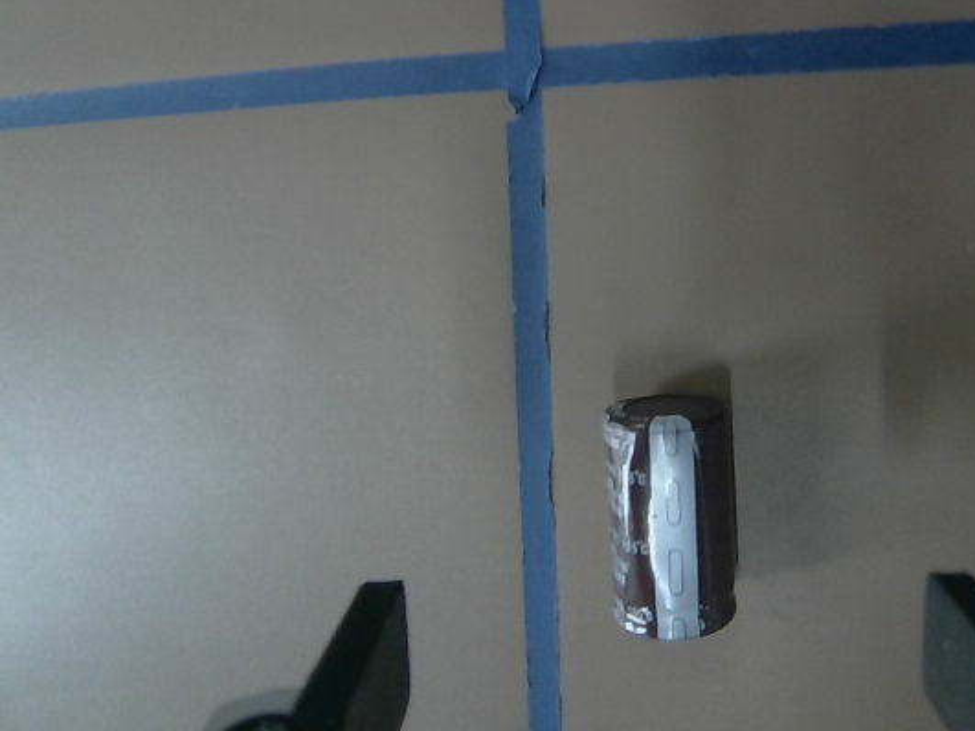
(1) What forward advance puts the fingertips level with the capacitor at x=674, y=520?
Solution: roughly 1.3 in
